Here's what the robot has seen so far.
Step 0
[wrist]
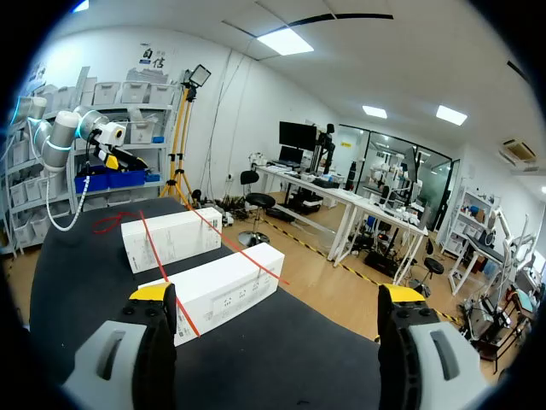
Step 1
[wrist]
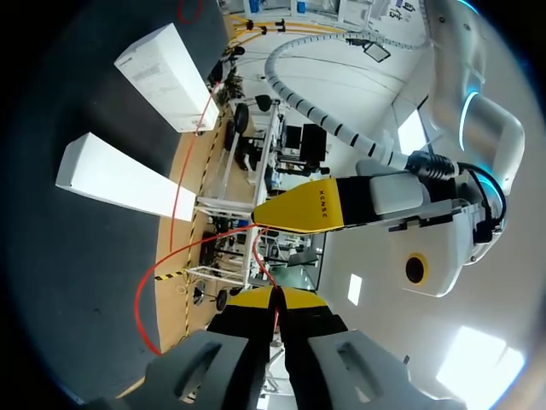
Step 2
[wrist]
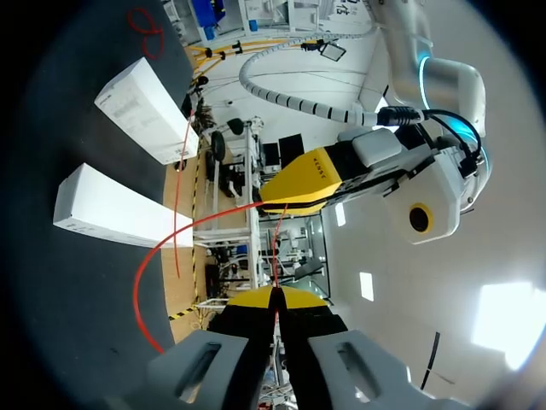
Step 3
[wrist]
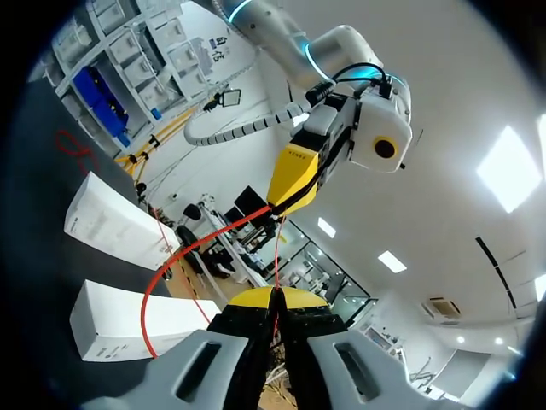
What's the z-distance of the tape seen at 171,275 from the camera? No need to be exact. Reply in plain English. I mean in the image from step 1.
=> The z-distance from the camera to the tape seen at 171,275 is 1.5 m.
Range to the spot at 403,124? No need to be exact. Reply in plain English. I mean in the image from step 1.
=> From the lens, the spot at 403,124 is about 2.0 m away.
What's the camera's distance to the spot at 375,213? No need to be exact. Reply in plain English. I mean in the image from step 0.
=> From where the picture was taken, the spot at 375,213 is about 1.4 m away.
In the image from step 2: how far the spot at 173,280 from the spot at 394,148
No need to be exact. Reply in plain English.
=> Going straight from the spot at 173,280 to the spot at 394,148 covers 1.8 m.
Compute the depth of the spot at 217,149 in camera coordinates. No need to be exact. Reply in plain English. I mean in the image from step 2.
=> The distance between the lens and the spot at 217,149 is 1.6 m.
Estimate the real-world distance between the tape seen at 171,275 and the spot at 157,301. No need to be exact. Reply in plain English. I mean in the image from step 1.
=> The 3D distance between the tape seen at 171,275 and the spot at 157,301 comes to 0.3 m.
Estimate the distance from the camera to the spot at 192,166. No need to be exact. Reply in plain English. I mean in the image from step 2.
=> The camera's distance to the spot at 192,166 comes out to 2.1 m.
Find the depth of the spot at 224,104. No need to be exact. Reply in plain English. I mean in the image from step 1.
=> Along the camera's viewing axis, the spot at 224,104 is 2.1 m out.
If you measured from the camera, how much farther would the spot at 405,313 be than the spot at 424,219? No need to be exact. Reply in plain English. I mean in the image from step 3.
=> The depth offset of the spot at 405,313 relative to the spot at 424,219 is 1.2 m.
